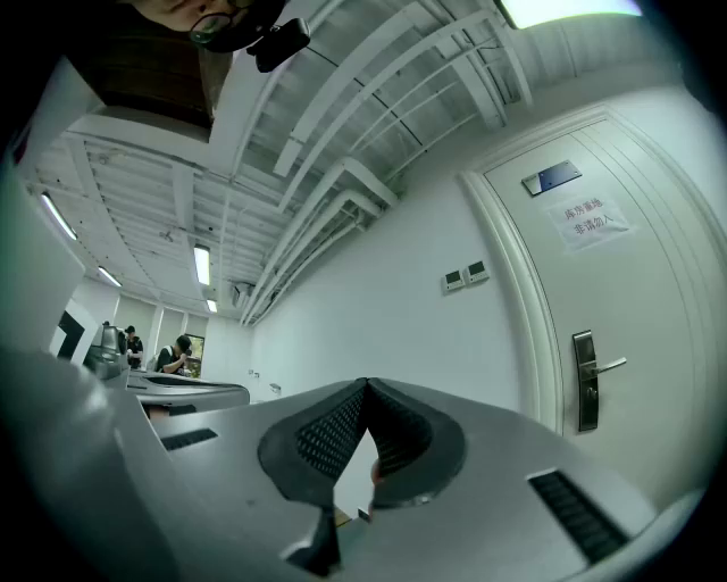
- Depth-wise, the surface at x=406, y=371 or the surface at x=215, y=241: which comes first? Answer in JSON.
- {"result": "surface at x=406, y=371"}
- Would you say the surface at x=372, y=288 lies more than 2 metres from where the camera is? Answer in JSON.
- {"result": false}
- What's the straight distance from the surface at x=302, y=271 over to the surface at x=406, y=371 in metres? Answer in JSON.
- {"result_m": 2.2}
